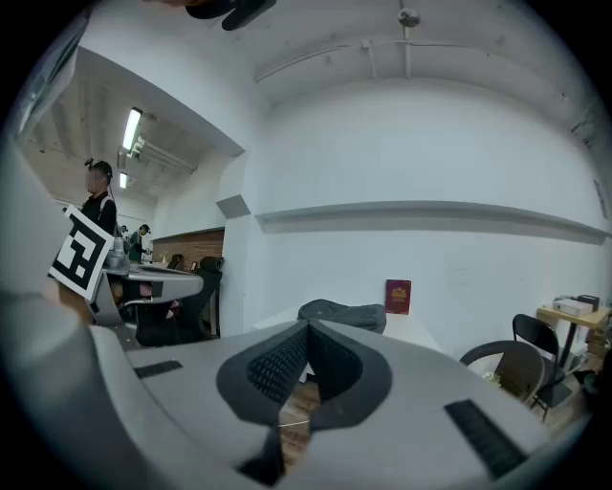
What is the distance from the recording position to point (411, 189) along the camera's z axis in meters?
0.819

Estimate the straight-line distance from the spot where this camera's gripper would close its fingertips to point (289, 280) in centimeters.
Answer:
120.2

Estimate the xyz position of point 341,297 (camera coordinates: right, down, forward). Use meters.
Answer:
(0.267, 0.390, 1.069)

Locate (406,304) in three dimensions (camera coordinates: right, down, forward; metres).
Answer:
(0.667, 0.389, 0.820)

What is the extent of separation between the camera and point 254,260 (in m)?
1.352

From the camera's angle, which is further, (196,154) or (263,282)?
(196,154)

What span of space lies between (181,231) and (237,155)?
1935 millimetres

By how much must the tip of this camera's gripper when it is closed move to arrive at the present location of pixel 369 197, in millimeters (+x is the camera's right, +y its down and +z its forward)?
(440, -396, 826)

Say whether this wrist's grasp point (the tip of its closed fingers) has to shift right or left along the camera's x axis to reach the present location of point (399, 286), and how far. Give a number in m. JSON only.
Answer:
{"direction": "right", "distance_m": 0.631}

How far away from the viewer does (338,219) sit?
1164 mm

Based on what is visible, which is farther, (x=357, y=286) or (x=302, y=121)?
(x=302, y=121)

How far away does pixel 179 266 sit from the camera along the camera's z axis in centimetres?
222.8

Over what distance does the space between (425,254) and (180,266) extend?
3.577 meters

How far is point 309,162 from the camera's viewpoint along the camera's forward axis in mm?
1177

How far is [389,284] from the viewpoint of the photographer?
0.905 metres

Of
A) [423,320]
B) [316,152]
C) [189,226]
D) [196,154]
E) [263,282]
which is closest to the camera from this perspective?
[423,320]

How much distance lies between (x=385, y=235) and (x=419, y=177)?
488 mm

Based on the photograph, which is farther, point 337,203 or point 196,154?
point 196,154

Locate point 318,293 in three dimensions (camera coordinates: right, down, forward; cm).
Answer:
(9.5, 38.0, 114.7)

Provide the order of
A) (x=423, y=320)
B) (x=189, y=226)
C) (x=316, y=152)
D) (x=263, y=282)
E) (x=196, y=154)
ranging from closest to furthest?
1. (x=423, y=320)
2. (x=316, y=152)
3. (x=263, y=282)
4. (x=189, y=226)
5. (x=196, y=154)

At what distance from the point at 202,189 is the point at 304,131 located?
6.360 ft

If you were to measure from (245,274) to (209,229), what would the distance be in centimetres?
105.2

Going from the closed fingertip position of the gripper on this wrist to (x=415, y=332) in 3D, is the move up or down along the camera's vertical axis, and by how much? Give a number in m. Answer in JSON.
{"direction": "down", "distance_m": 0.368}

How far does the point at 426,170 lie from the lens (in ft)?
2.572

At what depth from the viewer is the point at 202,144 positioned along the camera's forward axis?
2.405 metres

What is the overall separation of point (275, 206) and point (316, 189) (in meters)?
0.389

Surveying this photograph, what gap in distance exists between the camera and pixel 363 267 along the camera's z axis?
1.034 meters
